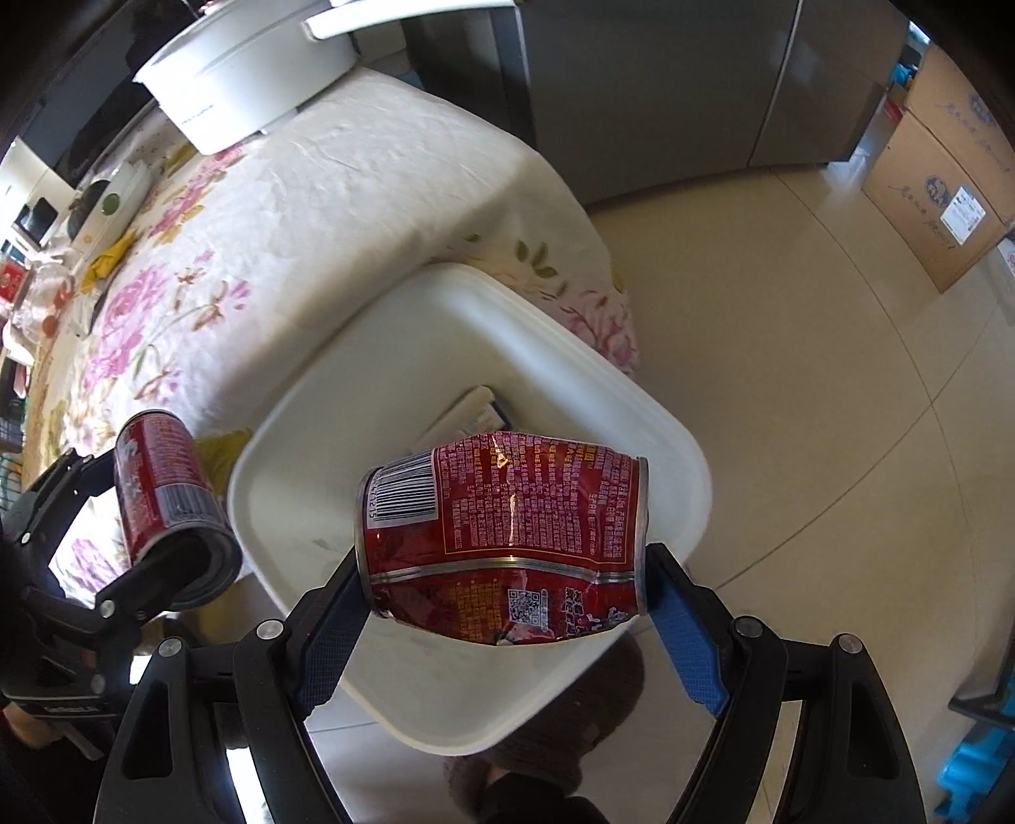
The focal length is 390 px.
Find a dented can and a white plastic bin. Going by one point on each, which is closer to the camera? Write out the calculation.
Dented can: pixel (491, 536), depth ~ 9.5 cm
White plastic bin: pixel (449, 330), depth ~ 26.3 cm
Compare the depths: 9.5 < 26.3
Answer: dented can
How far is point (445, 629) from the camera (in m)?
0.096
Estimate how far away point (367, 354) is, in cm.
23.0
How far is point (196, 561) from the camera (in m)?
0.103
